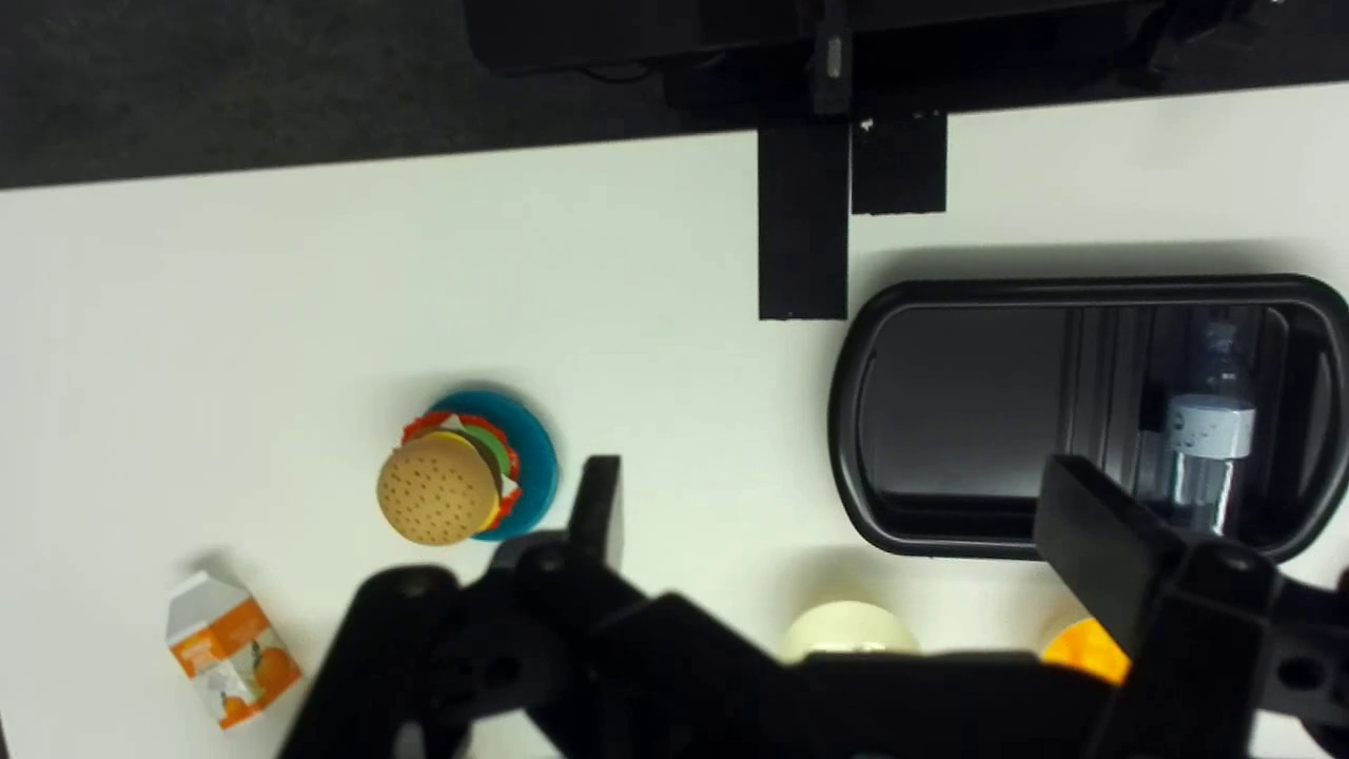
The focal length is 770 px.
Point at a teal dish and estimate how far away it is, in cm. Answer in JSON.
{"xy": [541, 464], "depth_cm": 48.3}
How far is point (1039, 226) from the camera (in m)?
0.417
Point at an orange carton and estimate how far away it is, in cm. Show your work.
Position in the image: (235, 655)
Endpoints: (183, 581), (267, 707)
Size in pixels = sqrt((267 - 183)^2 + (707 - 581)^2) = 151 px
Real size: about 11.1 cm
Distance = focal length * real size / size in pixels = 770 * 11.1 / 151 = 56.6 cm
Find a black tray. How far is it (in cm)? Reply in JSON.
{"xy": [970, 402], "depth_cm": 43.7}
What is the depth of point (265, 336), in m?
0.513
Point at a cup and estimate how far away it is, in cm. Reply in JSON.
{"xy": [848, 626], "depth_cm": 46.1}
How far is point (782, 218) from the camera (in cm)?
44.2
